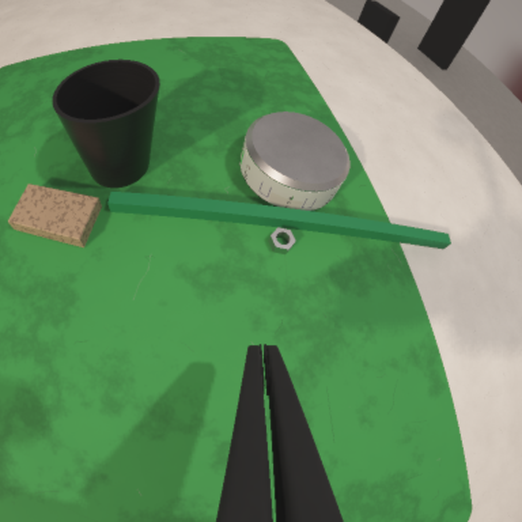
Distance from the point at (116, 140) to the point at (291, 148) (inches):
5
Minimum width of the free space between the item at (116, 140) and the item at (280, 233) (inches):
4
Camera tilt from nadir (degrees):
28
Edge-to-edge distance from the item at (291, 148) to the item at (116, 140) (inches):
3
